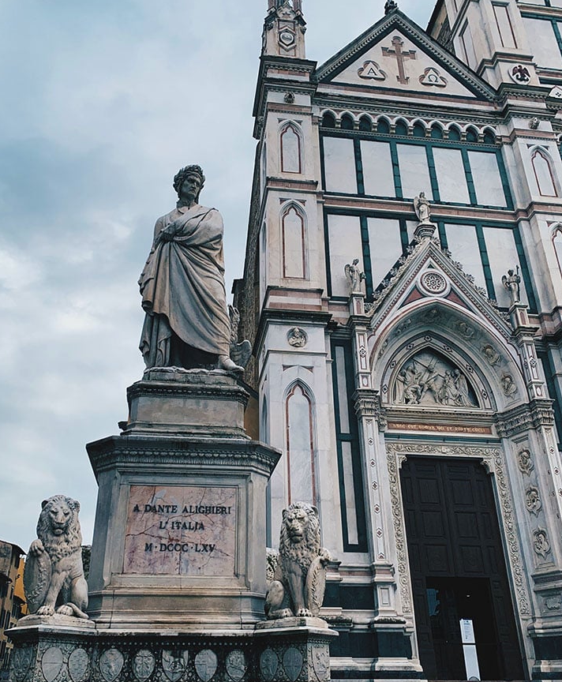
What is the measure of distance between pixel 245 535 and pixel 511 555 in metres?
10.9

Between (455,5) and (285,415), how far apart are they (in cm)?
1999

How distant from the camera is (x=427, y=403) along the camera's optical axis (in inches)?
696

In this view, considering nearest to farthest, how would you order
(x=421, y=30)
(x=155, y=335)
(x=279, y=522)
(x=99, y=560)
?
(x=99, y=560), (x=155, y=335), (x=279, y=522), (x=421, y=30)

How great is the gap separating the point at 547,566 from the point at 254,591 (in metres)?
10.7

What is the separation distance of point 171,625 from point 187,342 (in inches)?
137

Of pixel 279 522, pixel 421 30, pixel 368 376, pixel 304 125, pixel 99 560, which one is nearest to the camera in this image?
pixel 99 560

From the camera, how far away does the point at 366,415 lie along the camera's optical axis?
16253mm

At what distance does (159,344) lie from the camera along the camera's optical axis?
8756 millimetres

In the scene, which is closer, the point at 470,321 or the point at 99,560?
the point at 99,560

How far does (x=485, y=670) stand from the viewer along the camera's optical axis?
1507 centimetres

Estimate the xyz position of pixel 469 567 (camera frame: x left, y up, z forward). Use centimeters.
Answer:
(-439, -530, 1586)

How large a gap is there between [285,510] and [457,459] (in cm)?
1096

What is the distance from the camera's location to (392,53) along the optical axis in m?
23.1

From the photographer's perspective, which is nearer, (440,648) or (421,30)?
(440,648)

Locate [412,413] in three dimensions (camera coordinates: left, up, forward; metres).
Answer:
(-3.33, -1.83, 17.21)

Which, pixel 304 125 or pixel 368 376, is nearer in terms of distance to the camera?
pixel 368 376

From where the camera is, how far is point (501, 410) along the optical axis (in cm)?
1764

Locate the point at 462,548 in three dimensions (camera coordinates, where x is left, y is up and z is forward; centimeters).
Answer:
(-428, -491, 1604)

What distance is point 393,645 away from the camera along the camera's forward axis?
544 inches

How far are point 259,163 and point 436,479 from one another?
39.0 feet

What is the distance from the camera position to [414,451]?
16835mm

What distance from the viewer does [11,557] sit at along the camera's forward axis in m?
56.7
